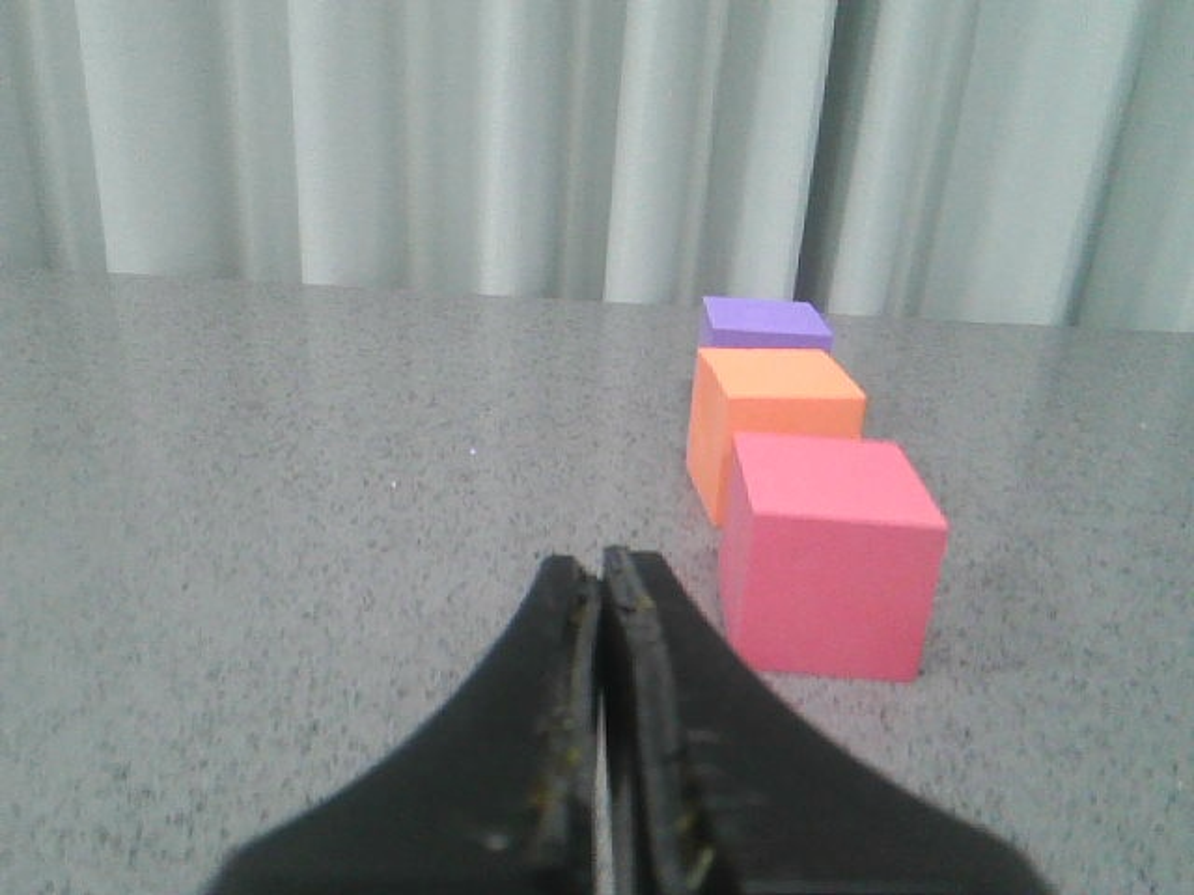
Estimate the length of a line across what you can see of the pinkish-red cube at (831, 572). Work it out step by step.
Actual size ≈ 8.2 cm
Endpoints: (823, 673), (842, 439)
Apparent size = √((842 − 823)² + (673 − 439)²) = 235 px
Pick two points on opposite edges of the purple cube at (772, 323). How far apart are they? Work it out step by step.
Actual size ≈ 6.5 cm
Endpoints: (703, 321), (829, 326)
Apparent size = √((829 − 703)² + (326 − 321)²) = 126 px
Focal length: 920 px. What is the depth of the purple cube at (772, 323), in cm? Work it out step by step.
Distance from the camera = focal length × actual size ÷ apparent size = 920 × 6.5 ÷ 126 = 47.5 cm
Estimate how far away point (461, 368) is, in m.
0.549
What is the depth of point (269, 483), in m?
0.406
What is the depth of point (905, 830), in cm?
5.5
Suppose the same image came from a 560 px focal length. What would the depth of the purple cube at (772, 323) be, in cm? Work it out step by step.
Distance from the camera = focal length × actual size ÷ apparent size = 560 × 6.5 ÷ 126 = 28.9 cm
